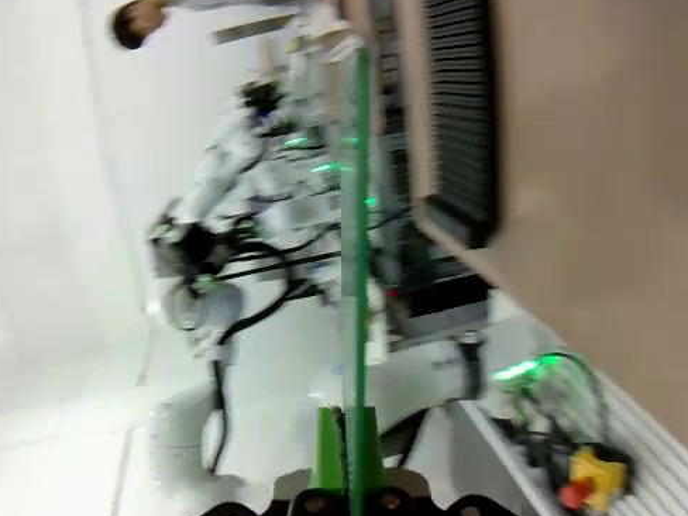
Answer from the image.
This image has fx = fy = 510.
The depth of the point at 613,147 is 40 cm.
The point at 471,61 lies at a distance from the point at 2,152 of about 495 cm.
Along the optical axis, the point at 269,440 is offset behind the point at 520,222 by 311 cm.
